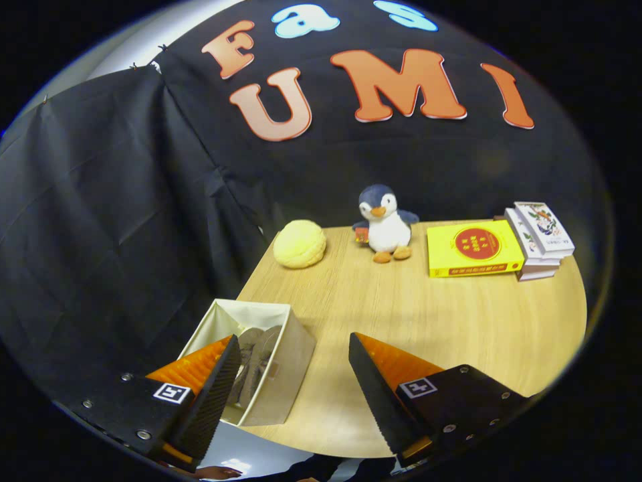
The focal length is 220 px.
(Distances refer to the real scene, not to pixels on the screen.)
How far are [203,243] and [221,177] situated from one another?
368 mm

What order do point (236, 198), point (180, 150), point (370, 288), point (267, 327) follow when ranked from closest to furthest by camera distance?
point (267, 327)
point (370, 288)
point (180, 150)
point (236, 198)

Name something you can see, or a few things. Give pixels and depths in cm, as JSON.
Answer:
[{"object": "plush penguin", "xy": [385, 224], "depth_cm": 57.1}, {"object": "yellow book", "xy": [475, 249], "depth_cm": 46.5}, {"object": "yellow bun-shaped cushion", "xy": [299, 244], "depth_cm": 63.3}, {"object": "white storage box", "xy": [285, 349], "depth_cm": 31.4}, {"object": "wooden table", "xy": [444, 321], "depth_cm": 39.6}]

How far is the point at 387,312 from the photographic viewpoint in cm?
46.4

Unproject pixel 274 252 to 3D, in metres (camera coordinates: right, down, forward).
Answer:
(-0.142, 0.039, 0.664)

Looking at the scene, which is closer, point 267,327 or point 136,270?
point 267,327

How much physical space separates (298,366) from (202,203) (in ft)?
2.843

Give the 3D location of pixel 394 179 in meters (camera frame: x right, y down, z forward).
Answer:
(0.259, -0.243, 0.711)

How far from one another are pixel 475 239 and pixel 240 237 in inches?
38.88

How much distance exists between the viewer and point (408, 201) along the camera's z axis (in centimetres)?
74.4

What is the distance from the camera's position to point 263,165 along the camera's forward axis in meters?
0.866

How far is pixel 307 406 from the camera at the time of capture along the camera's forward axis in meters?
0.316

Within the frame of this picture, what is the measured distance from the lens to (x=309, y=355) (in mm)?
408

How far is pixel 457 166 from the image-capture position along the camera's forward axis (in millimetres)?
578

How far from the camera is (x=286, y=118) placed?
665mm

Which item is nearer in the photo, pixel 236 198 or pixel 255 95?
pixel 255 95

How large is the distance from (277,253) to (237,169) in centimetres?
54.4

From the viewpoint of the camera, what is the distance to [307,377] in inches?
14.81
